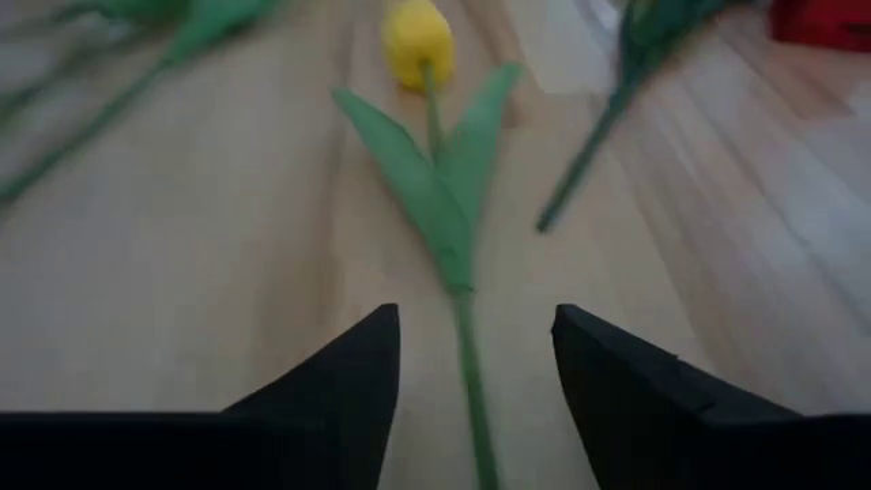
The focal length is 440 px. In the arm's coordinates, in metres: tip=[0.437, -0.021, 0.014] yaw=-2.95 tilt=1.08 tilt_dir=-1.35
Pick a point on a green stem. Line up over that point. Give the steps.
Green stem: pixel (482, 441)
Going straight down, the gripper lands at: (480, 367)
Gap right in the picture ≈ -0.001 m
Gap up in the picture ≈ -0.020 m
Picture right, in the arm's axes = (cos(yaw), sin(yaw)) = (cos(-2.95), sin(-2.95)) = (-0.982, -0.190)
Picture up, in the arm's axes = (-sin(yaw), cos(yaw)) = (0.190, -0.982)
Move = gap right × picture right + gap up × picture up = -0.001 × (-0.982, -0.190) + (-0.020) × (0.190, -0.982) = (-0.003, 0.020) m
Target = tip + move = (0.437, -0.021) + (-0.003, 0.020) = (0.434, -0.001) m
Length of the move = √((-0.003)² + 0.020²) = 0.02022 m
Lined up before moving (within 0.02 m)? 0.02022 ≥ 0.02, so no
